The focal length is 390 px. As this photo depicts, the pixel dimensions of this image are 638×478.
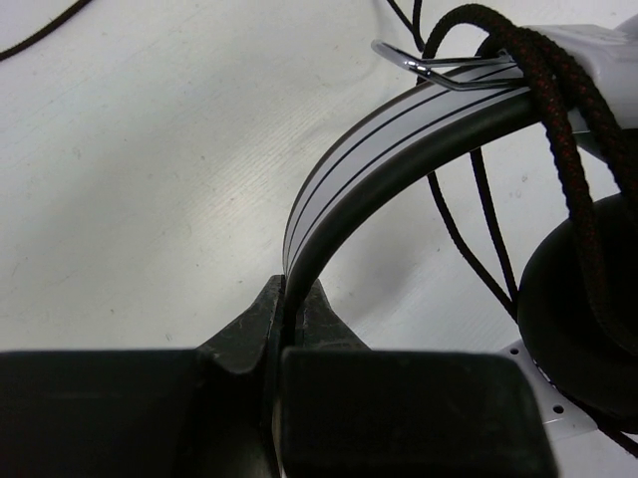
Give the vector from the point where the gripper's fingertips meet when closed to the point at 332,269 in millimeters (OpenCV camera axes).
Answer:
(22, 5, 168)

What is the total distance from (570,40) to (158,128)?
0.900ft

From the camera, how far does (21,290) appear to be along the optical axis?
27.5 cm

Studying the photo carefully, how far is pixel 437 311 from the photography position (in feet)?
1.094

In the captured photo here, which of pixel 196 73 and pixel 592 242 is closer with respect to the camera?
pixel 592 242

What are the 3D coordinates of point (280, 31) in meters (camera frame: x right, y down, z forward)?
(-0.025, -0.171, 0.314)

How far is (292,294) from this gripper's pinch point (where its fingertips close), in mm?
36

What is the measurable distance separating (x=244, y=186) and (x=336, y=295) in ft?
0.372

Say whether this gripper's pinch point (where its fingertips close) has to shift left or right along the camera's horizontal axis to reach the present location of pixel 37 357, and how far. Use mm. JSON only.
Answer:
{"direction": "left", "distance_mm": 19}

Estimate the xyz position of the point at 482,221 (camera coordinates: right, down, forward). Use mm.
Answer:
(151, -19, 343)

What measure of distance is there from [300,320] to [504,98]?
7.0 cm

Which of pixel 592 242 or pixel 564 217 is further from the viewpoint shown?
pixel 564 217

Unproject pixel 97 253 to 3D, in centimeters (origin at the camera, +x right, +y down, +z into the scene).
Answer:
(-15.7, 0.8, 28.5)

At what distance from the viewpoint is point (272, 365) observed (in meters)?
0.084

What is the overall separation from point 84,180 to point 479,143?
0.935ft

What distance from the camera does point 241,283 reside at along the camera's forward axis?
304 millimetres

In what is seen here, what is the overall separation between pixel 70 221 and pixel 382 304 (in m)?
0.247

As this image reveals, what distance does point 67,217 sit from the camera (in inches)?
11.09

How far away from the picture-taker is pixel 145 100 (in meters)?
0.294

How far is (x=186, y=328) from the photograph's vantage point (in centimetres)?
29.5

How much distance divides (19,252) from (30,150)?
73 millimetres

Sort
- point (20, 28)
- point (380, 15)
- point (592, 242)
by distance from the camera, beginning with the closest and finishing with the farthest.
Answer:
point (592, 242), point (20, 28), point (380, 15)

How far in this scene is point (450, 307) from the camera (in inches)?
13.22

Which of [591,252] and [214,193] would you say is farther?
[214,193]

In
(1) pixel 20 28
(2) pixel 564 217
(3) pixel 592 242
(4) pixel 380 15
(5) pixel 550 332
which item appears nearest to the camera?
(3) pixel 592 242

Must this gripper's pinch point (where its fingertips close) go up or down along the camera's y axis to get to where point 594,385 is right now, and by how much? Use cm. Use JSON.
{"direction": "down", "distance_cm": 3.8}

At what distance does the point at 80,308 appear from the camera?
28.2 centimetres
